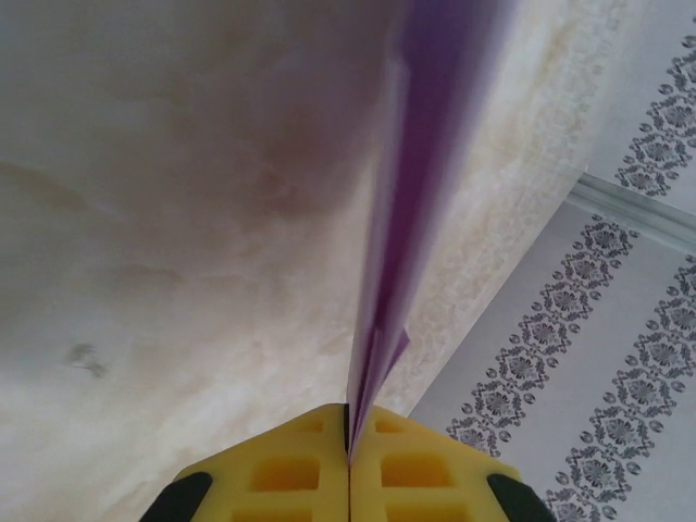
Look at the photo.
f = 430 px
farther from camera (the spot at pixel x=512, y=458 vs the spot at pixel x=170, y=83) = spot at pixel x=512, y=458
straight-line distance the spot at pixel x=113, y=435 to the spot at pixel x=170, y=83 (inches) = 4.1
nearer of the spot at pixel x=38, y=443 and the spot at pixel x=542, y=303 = spot at pixel x=38, y=443
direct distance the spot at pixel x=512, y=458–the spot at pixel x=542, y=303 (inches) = 8.5
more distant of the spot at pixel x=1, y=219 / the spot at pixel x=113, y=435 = spot at pixel x=113, y=435
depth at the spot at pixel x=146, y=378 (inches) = 5.1
